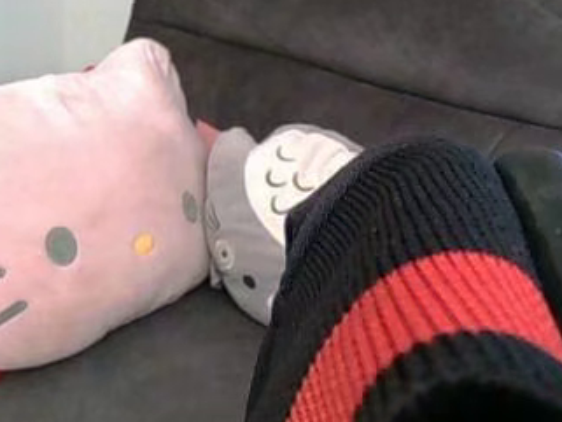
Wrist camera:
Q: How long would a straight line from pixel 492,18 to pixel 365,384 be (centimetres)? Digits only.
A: 101.5
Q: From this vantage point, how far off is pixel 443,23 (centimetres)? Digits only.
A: 102.8
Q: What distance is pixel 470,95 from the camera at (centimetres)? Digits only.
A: 100.7
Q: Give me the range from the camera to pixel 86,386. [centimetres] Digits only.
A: 84.4
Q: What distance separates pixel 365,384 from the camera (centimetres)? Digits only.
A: 7.7
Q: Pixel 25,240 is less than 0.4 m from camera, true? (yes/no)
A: No.
